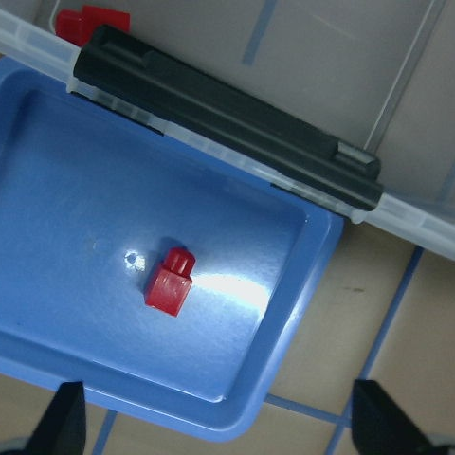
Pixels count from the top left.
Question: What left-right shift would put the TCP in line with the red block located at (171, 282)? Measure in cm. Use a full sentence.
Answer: Taken left-right from the claw, the red block located at (171, 282) is located 2.6 centimeters to the left.

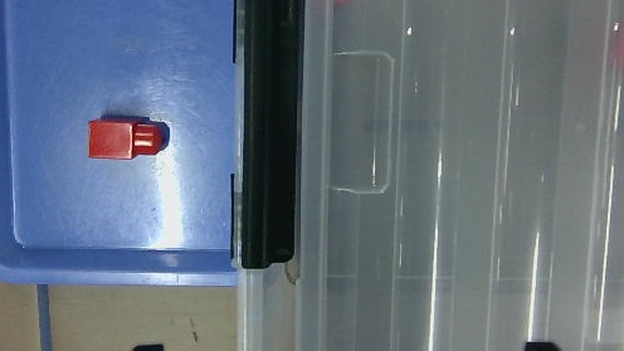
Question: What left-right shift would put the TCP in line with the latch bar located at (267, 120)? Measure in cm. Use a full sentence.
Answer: Taken left-right from the claw, the latch bar located at (267, 120) is located 3.3 centimeters to the left.

